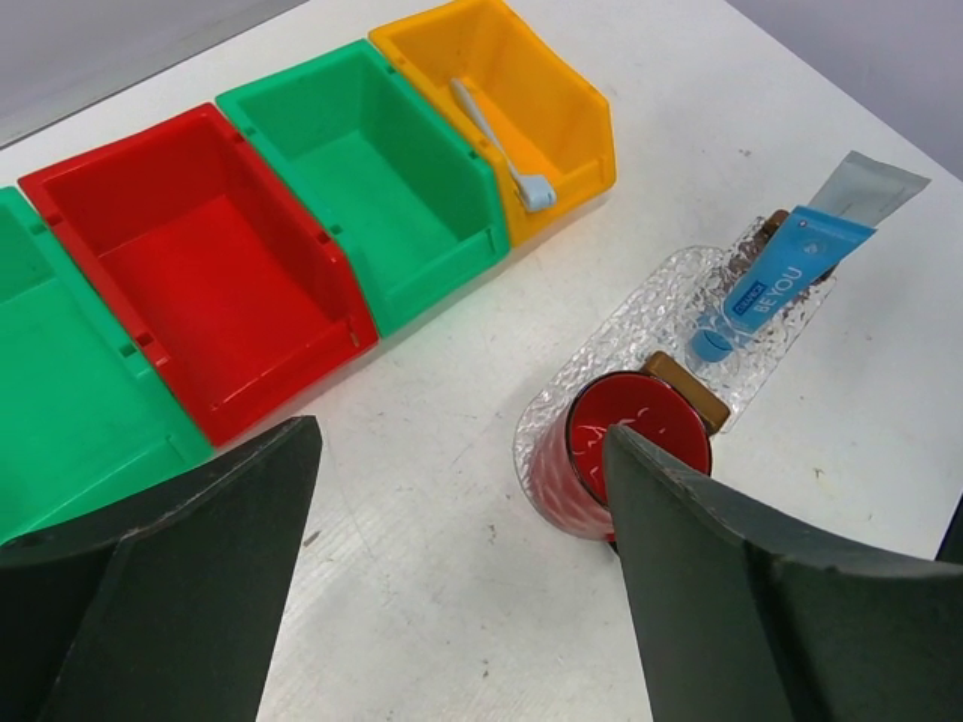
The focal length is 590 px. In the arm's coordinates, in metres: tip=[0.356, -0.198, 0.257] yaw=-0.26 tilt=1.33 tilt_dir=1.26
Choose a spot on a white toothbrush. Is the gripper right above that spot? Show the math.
White toothbrush: pixel (536, 191)
Where the gripper would land: (392, 556)
Gap right in the picture ~ 0.077 m
Gap up in the picture ~ 0.240 m
Picture right, in the arm's axes = (cos(yaw), sin(yaw)) = (cos(-0.26), sin(-0.26)) = (0.966, -0.257)
Picture up, in the arm's axes = (-sin(yaw), cos(yaw)) = (0.257, 0.966)
Move = gap right * picture right + gap up * picture up = 0.077 * (0.966, -0.257) + 0.240 * (0.257, 0.966) = (0.136, 0.212) m
New position = tip + move = (0.356, -0.198) + (0.136, 0.212) = (0.492, 0.014) m
Length of the move = sqrt(0.136**2 + 0.212**2) = 0.252 m
Lined up (within 0.02 m)? 0.252 >= 0.02, so no
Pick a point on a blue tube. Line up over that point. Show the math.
Blue tube: pixel (814, 239)
Where the gripper would land: (392, 556)
Gap right in the picture ~ 0.215 m
Gap up in the picture ~ 0.161 m
Picture right, in the arm's axes = (cos(yaw), sin(yaw)) = (cos(-0.26), sin(-0.26)) = (0.966, -0.257)
Picture up, in the arm's axes = (-sin(yaw), cos(yaw)) = (0.257, 0.966)
Move = gap right * picture right + gap up * picture up = 0.215 * (0.966, -0.257) + 0.161 * (0.257, 0.966) = (0.249, 0.100) m
New position = tip + move = (0.356, -0.198) + (0.249, 0.100) = (0.605, -0.098) m
Length of the move = sqrt(0.249**2 + 0.100**2) = 0.268 m
Lined up already (within 0.02 m)? 0.268 >= 0.02, so no
